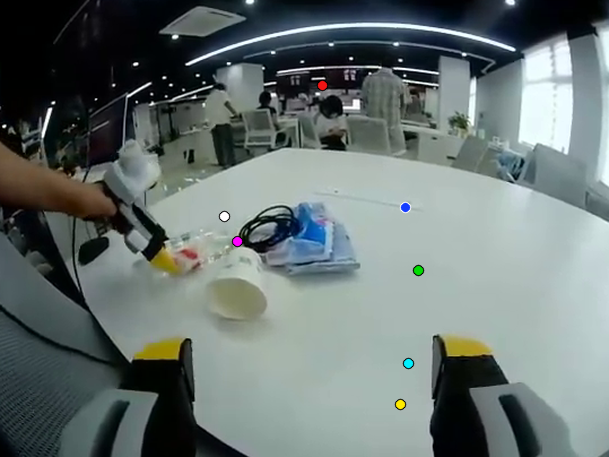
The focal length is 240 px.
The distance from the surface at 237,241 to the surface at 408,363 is 35cm.
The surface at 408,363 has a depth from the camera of 21cm.
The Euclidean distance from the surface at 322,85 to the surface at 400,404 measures 373cm.
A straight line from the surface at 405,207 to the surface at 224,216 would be 43cm long.
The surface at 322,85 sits 310cm from the camera.
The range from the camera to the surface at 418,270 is 34cm.
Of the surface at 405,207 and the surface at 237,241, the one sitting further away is the surface at 405,207.
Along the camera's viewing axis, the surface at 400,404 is 17cm out.
